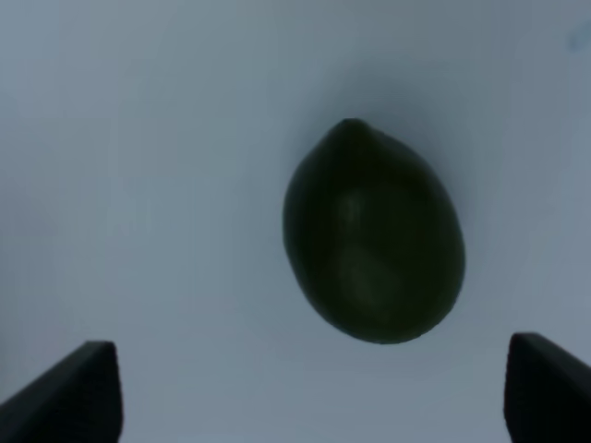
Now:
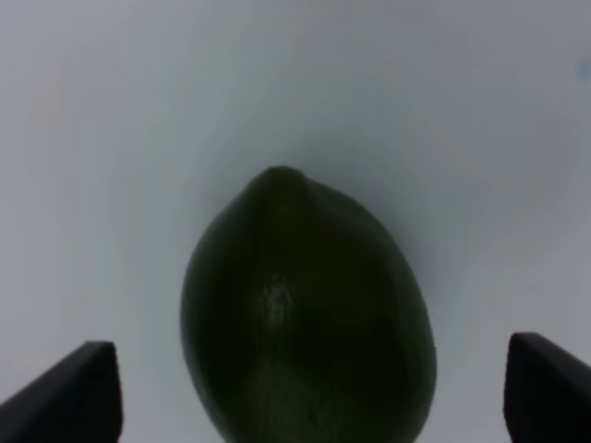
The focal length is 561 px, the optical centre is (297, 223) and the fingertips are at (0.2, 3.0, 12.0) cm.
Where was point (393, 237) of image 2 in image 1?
[434, 170]
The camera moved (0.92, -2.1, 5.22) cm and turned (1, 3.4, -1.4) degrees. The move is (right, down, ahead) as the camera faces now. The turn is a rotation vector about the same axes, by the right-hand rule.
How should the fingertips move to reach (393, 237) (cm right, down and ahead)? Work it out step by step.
Same point in image 1: (434, 170)
Lens distortion: small
With the camera's turn undone = (434, 170) rotated by (-1, -3.4, 1.4) degrees = (400, 183)
Disparity in y = 183 - 237 = -54 px
Pixels from centre = 183 - 223 = -40 px
Depth = (focal length × move down - pixels from centre × move ahead) / disparity = (561 × (-2.1) - (-40) × 5.22) / (-54) = (-1178.1 - (-208.8)) / (-54) = -969.3 / (-54) = 17.9 cm
Right of the camera = (x - centre x) × depth / focal length = (393 - 297) × 17.9 / 561 = 3.1 cm
Down from the camera = (y - centre y) × depth / focal length = (237 - 223) × 17.9 / 561 = 0.4 cm
From the fingertips = (right, down, depth) - fingertips = (3.1, 0.4, 17.9) - (0.2, 3.0, 12.0) = (2.9, -2.6, 5.9) cm
Between the fingers? no
